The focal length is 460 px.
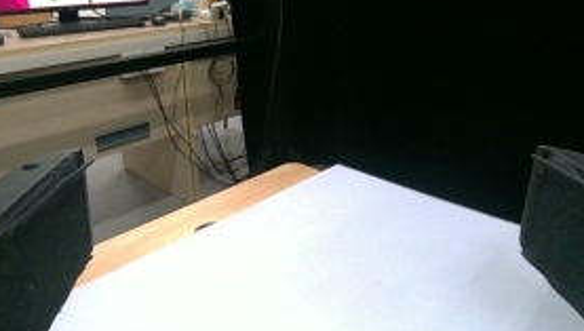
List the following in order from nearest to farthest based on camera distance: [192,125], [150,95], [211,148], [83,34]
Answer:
[83,34]
[150,95]
[192,125]
[211,148]

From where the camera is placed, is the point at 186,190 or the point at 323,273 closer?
the point at 323,273

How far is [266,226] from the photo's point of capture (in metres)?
0.596

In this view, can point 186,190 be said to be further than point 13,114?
Yes

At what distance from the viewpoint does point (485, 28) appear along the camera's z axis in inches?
47.20

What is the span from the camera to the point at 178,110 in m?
1.735

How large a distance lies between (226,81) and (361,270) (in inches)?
57.95

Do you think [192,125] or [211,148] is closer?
[192,125]

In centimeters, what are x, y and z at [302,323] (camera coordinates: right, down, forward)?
(0.9, 14.7, 44.0)

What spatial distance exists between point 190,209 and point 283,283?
0.237 meters

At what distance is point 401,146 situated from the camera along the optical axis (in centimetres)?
151.3

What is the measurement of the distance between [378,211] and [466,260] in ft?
0.439

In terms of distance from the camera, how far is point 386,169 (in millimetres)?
1590

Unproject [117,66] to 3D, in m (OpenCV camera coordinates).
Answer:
(-0.468, -0.265, 1.174)

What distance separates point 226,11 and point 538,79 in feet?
3.812

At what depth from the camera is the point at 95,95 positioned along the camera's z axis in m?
1.479

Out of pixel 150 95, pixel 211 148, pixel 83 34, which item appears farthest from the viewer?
pixel 211 148

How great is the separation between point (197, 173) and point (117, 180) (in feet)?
1.556

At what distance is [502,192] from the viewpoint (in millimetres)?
1305

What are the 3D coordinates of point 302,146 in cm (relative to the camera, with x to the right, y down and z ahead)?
(3.7, -7.5, 176.8)

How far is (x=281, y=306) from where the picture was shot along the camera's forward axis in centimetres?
45.9

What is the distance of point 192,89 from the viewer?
1.757 meters

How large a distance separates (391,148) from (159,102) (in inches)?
33.22
